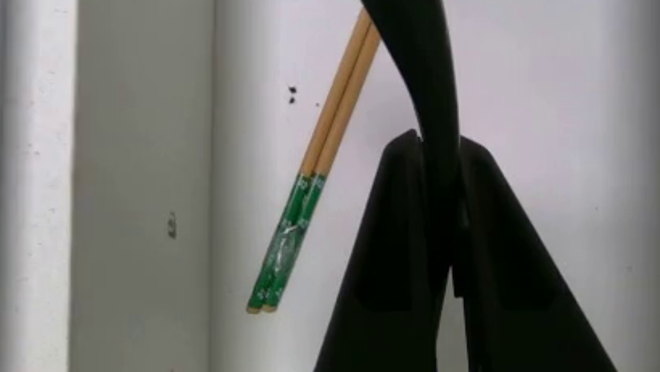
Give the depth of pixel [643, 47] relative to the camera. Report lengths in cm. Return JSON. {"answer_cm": 24.9}
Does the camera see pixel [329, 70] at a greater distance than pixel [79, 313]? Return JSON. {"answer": true}
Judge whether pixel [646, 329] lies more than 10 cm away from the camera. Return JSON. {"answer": true}
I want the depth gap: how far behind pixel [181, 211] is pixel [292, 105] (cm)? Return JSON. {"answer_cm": 4.7}
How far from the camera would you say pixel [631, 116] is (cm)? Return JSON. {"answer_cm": 25.1}
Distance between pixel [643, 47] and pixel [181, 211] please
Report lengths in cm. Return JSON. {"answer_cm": 23.8}
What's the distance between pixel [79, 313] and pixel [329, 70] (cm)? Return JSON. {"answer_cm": 17.2}
